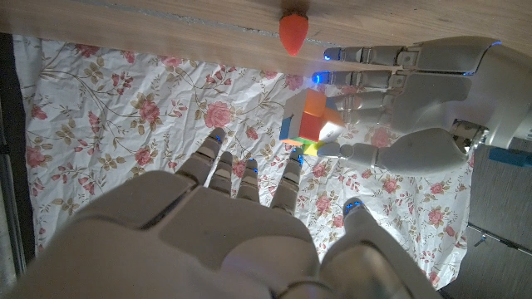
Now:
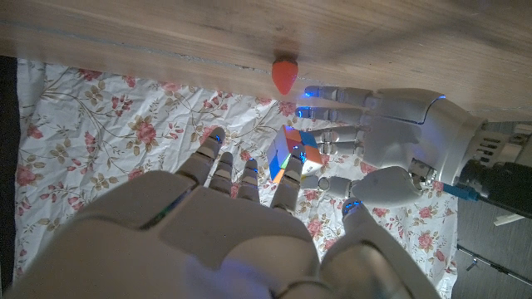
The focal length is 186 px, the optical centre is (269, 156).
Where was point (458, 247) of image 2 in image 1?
[468, 222]
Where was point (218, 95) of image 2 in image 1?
[221, 69]
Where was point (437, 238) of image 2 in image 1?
[448, 214]
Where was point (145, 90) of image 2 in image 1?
[145, 66]
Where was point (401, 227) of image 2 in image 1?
[411, 203]
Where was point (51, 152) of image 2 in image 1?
[57, 133]
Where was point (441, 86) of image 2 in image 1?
hidden
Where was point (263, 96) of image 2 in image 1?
[268, 69]
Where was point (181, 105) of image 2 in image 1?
[183, 80]
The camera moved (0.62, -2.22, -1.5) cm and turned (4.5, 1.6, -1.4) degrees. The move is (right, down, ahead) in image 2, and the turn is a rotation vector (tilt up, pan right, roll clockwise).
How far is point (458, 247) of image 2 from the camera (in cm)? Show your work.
Same point in image 1: (468, 222)
Lens distortion: small, but non-square pixels can throw off triangulation
Estimated depth ≈ 160.8 cm
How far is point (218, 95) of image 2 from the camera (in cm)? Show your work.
Same point in image 1: (221, 69)
Lens distortion: small, but non-square pixels can throw off triangulation
Estimated depth ≈ 58.6 cm
